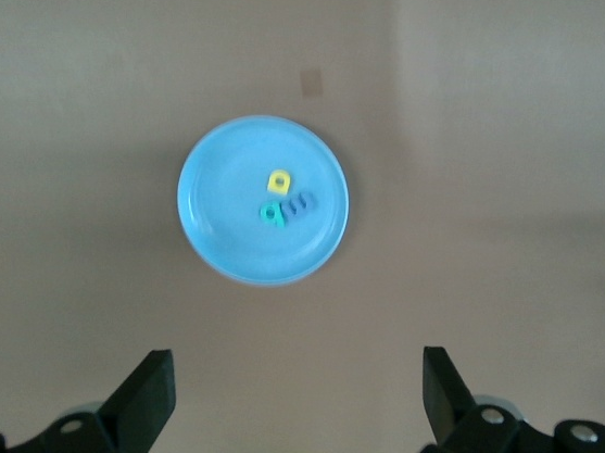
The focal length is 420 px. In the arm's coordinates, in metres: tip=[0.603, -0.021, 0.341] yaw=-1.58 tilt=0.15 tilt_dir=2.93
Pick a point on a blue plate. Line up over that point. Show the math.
Blue plate: pixel (260, 235)
Going straight down, the gripper lands at: (327, 182)
Gap right in the picture ≈ -0.083 m
Gap up in the picture ≈ -0.066 m
Picture right, in the arm's axes = (cos(yaw), sin(yaw)) = (cos(-1.58), sin(-1.58)) = (-0.009, -1.000)
Picture up, in the arm's axes = (-sin(yaw), cos(yaw)) = (1.000, -0.009)
Move = gap right * picture right + gap up * picture up = -0.083 * (-0.009, -1.000) + (-0.066) * (1.000, -0.009) = (-0.065, 0.084) m
Target = tip + move = (0.603, -0.021) + (-0.065, 0.084) = (0.538, 0.063) m
Distance to move = sqrt((-0.065)^2 + 0.084^2) = 0.106 m
Lined up before moving (within 0.02 m)? 0.106 >= 0.02, so no
